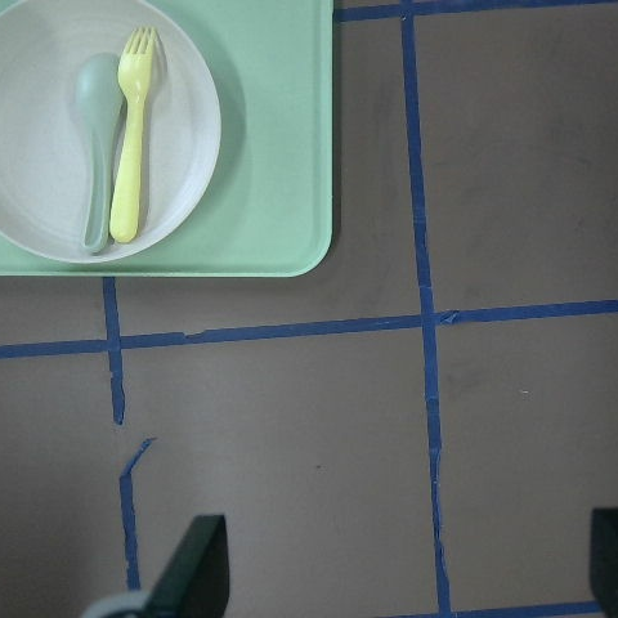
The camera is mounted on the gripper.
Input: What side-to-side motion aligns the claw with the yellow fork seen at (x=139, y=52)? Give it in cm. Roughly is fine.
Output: 18 centimetres left
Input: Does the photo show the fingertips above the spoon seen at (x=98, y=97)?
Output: no
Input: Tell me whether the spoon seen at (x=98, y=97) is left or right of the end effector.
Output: left
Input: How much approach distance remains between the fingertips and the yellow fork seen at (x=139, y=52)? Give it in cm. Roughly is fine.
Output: roughly 30 centimetres
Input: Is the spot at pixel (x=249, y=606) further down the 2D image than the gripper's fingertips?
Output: yes
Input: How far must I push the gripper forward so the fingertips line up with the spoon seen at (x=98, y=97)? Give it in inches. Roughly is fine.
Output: roughly 12 inches
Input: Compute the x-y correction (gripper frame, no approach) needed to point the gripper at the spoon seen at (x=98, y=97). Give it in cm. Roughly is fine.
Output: 21 centimetres left, then 19 centimetres up
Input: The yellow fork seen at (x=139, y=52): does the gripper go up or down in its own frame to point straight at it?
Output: up
